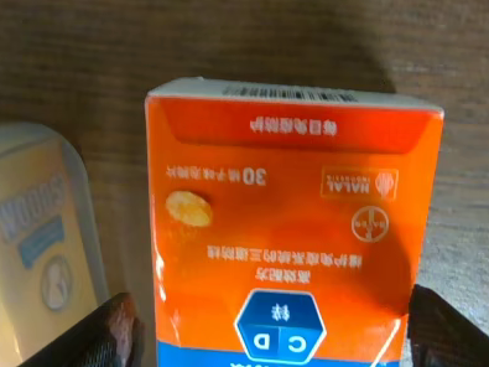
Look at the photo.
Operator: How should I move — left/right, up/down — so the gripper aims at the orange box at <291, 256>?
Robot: right by 0.009 meters, then up by 0.011 meters
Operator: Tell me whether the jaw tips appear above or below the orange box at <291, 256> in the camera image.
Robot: below
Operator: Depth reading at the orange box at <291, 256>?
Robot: approx. 0.098 meters
